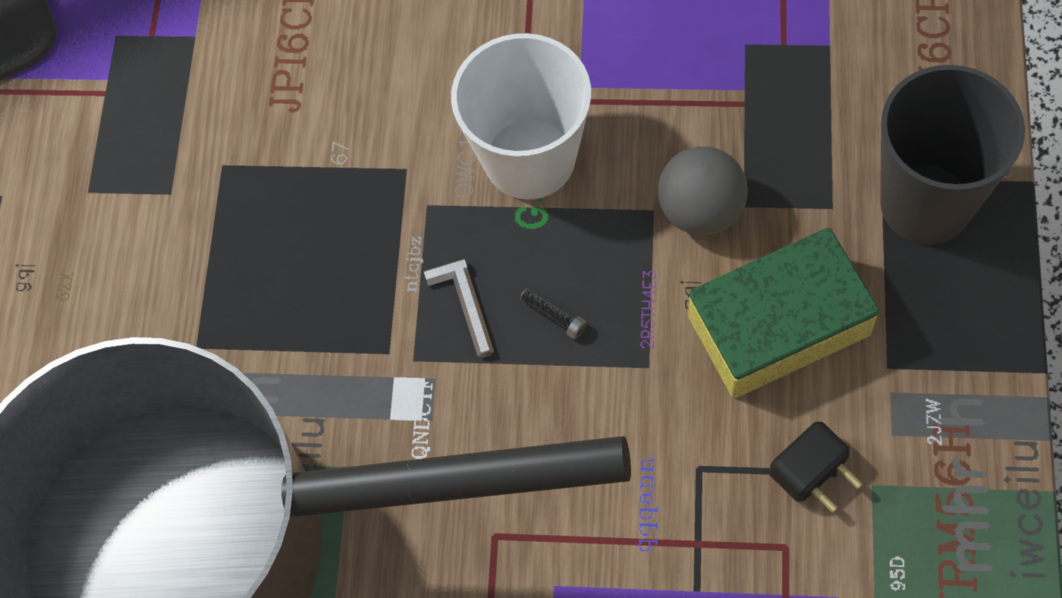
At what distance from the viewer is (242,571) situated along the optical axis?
90.4 centimetres

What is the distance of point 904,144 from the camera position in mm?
949

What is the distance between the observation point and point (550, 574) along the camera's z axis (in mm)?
897

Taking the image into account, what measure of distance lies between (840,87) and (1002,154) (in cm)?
12.9

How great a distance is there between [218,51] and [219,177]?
0.291 ft

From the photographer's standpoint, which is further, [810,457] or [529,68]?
[529,68]

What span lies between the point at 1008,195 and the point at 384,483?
0.41 metres

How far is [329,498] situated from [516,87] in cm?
28.5

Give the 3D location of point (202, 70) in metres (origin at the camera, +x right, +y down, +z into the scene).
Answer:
(-0.203, -0.141, 1.034)

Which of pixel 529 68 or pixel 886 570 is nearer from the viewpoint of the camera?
pixel 886 570

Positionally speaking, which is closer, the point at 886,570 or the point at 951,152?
the point at 886,570

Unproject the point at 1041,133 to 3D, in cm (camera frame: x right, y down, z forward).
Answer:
(58.0, -18.7, 189.7)

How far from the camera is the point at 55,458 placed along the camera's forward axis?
923mm

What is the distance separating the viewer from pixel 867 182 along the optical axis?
0.98 m

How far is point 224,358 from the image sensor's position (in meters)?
0.96

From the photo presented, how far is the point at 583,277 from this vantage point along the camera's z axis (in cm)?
96.4

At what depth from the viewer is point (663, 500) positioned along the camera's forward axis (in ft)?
2.98
